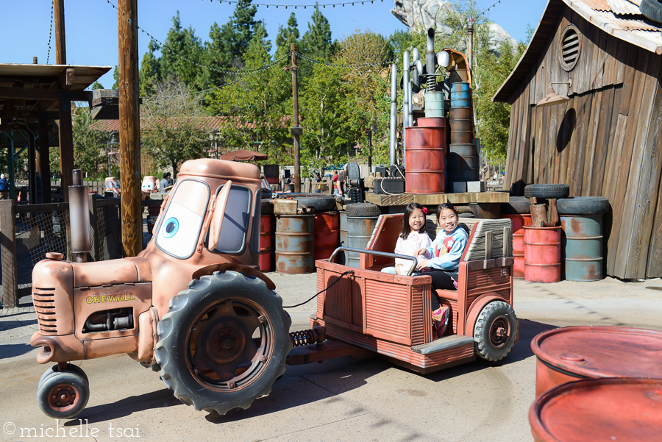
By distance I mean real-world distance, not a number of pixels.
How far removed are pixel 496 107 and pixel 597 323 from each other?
57.7 feet

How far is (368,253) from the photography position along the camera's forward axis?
18.9 feet

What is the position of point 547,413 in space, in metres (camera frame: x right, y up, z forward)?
(0.78, -0.70, 2.04)

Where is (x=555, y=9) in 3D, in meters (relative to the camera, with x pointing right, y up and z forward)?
(4.80, 4.53, 12.05)

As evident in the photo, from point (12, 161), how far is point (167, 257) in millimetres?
17536

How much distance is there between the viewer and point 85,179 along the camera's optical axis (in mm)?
40375

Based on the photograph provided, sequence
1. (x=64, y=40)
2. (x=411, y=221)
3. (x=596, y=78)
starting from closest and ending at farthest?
(x=411, y=221) → (x=596, y=78) → (x=64, y=40)

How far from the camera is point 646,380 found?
2.13 metres

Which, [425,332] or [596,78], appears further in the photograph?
[596,78]

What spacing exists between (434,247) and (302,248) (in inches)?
192

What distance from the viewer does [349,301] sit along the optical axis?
5.46 meters

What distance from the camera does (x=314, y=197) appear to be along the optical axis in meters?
11.3

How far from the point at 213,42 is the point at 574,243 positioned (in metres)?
54.7

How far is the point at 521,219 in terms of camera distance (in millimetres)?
10516

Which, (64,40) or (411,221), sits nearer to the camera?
(411,221)

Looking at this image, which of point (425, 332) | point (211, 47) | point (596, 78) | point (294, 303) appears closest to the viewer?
point (425, 332)

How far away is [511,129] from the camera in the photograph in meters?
14.3

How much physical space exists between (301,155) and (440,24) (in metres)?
51.1

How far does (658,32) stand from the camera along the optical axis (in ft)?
33.3

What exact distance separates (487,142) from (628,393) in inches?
1007

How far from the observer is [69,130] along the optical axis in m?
9.91

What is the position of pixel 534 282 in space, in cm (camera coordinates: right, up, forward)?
(359, -109, 995)

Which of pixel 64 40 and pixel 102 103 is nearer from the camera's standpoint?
pixel 102 103
